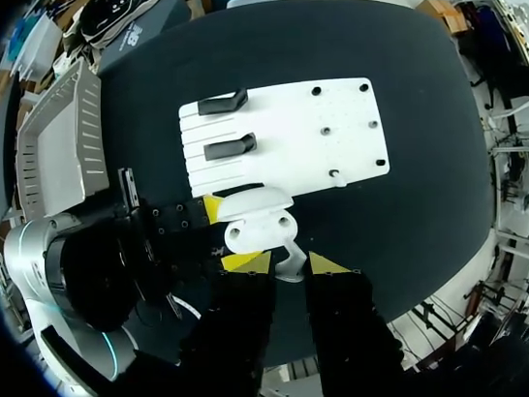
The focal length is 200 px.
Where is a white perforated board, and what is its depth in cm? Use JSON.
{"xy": [294, 158], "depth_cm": 28.0}
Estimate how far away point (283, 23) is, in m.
0.28
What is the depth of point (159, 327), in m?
0.27
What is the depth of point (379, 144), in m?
0.30
